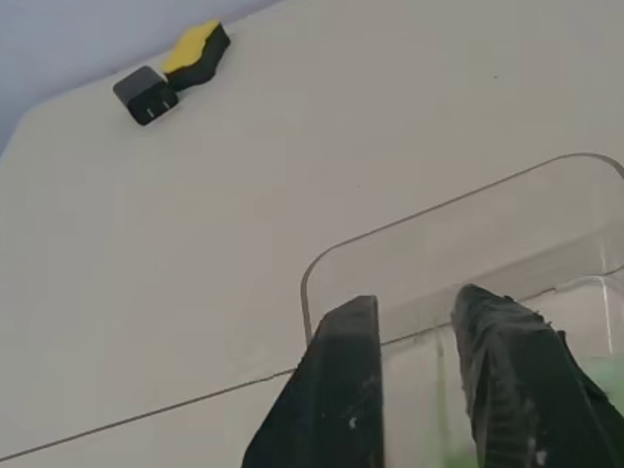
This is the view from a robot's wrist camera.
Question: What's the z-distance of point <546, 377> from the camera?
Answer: It's about 0.07 meters away.

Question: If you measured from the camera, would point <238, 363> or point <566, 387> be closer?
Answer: Point <566, 387>, I think.

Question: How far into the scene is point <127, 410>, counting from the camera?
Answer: 0.28 meters or so.

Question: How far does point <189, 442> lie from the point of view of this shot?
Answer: 0.25 meters, roughly.

